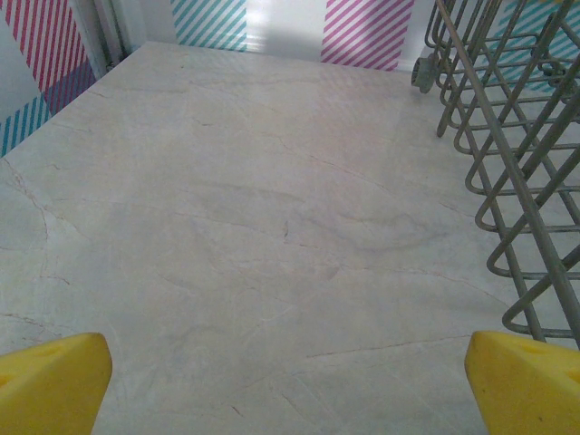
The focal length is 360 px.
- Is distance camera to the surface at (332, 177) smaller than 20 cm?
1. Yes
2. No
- 2
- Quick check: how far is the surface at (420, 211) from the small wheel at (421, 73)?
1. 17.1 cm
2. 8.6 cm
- 1
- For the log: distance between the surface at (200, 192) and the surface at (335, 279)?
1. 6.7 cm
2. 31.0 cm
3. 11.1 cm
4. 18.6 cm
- 3
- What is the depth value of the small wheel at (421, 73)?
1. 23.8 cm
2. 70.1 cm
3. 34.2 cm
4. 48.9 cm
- 3
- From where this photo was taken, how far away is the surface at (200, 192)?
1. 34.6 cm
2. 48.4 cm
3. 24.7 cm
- 3
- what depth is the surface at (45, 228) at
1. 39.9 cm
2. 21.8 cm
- 2
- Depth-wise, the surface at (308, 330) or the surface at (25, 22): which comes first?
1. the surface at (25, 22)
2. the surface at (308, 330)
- 2
